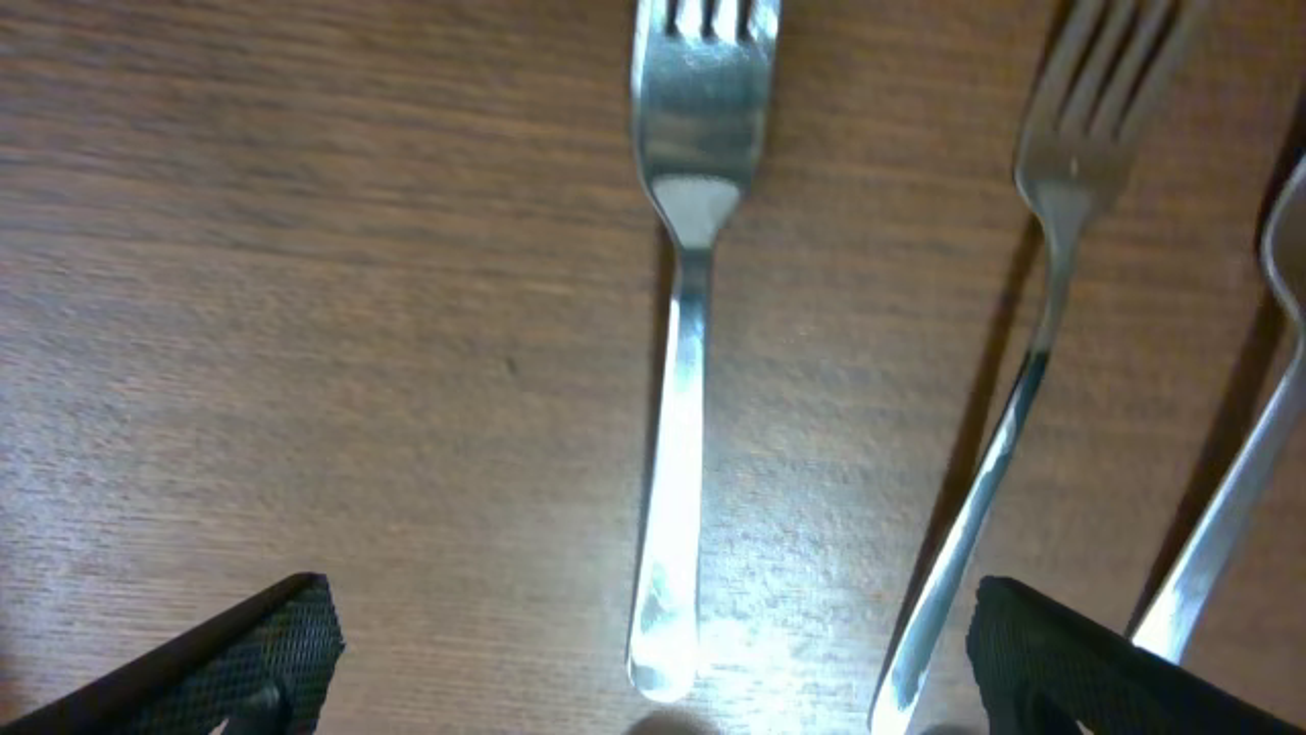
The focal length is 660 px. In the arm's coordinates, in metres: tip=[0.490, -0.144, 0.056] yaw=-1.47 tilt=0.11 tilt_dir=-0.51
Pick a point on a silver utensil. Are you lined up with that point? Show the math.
Silver utensil: at (1168, 623)
Going straight down, the gripper lands at: (630, 427)
Error right in the picture ≈ 0.147 m
Error up in the picture ≈ -0.061 m
Picture right, in the arm's axes = (cos(yaw), sin(yaw)) = (cos(-1.47), sin(-1.47)) = (0.101, -0.995)
Picture up, in the arm's axes = (-sin(yaw), cos(yaw)) = (0.995, 0.101)
Move = error right × picture right + error up × picture up = 0.147 × (0.101, -0.995) + (-0.061) × (0.995, 0.101) = (-0.046, -0.152) m
Target = tip + move = (0.490, -0.144) + (-0.046, -0.152) = (0.444, -0.296) m
Length of the move = √((-0.046)² + (-0.152)²) = 0.159 m
Lined up (within 0.02 m)? 0.159 ≥ 0.02, so no
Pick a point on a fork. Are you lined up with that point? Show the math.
Fork: at (705, 43)
Going straight down, the gripper lands at: (630, 427)
Error right in the picture ≈ 0.014 m
Error up in the picture ≈ 0.080 m
Picture right, in the arm's axes = (cos(yaw), sin(yaw)) = (cos(-1.47), sin(-1.47)) = (0.101, -0.995)
Picture up, in the arm's axes = (-sin(yaw), cos(yaw)) = (0.995, 0.101)
Move = error right × picture right + error up × picture up = 0.014 × (0.101, -0.995) + 0.080 × (0.995, 0.101) = (0.081, -0.006) m
Target = tip + move = (0.490, -0.144) + (0.081, -0.006) = (0.571, -0.150) m
Length of the move = √(0.081² + (-0.006)²) = 0.081 m
Lined up (within 0.02 m)? 0.081 ≥ 0.02, so no
